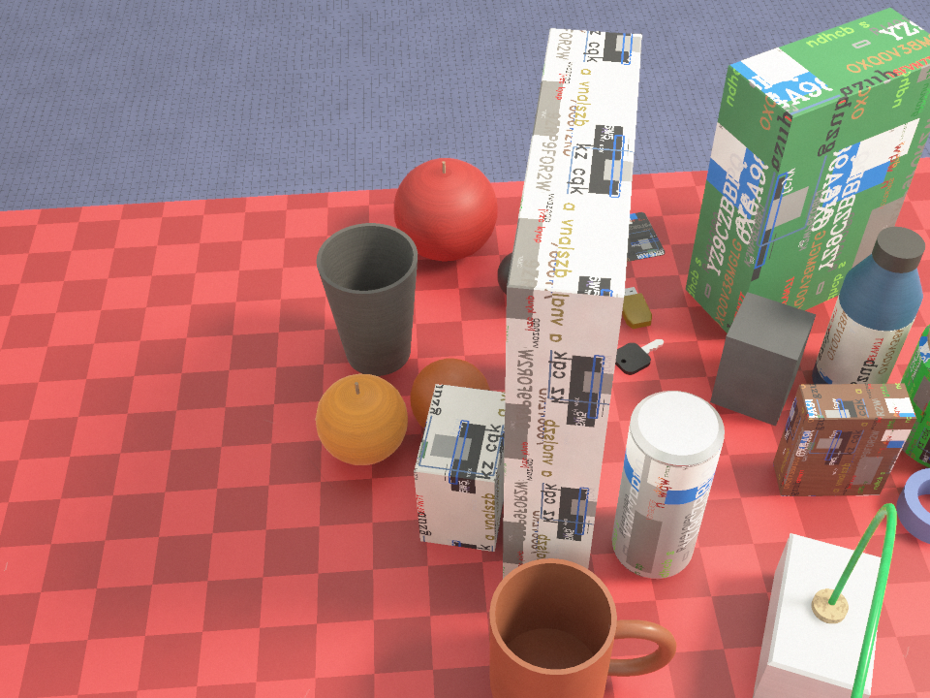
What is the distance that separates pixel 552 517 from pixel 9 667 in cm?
35.1

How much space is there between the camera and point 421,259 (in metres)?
0.893

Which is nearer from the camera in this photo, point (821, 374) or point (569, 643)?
point (569, 643)

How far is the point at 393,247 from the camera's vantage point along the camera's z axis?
0.781 m

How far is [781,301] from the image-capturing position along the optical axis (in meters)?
0.817

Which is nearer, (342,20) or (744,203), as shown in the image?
(744,203)

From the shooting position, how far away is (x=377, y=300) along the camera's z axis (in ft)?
2.417

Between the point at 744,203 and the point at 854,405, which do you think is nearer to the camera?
the point at 854,405

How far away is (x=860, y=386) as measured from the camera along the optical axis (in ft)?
2.246

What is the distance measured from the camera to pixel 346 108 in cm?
234.2

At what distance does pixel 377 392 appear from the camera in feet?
2.389

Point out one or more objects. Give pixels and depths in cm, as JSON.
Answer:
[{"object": "key", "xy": [635, 356], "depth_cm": 81.4}, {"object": "mug", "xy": [563, 634], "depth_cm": 66.7}]

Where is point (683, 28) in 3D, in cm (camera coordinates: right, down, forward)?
(50.9, -74.7, 251.8)

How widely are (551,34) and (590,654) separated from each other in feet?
1.199

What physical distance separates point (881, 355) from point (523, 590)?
1.005 feet

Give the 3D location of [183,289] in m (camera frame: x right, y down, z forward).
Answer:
(-0.228, -0.048, 0.876)

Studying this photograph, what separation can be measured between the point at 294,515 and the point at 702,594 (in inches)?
10.81

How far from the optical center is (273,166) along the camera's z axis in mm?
2217
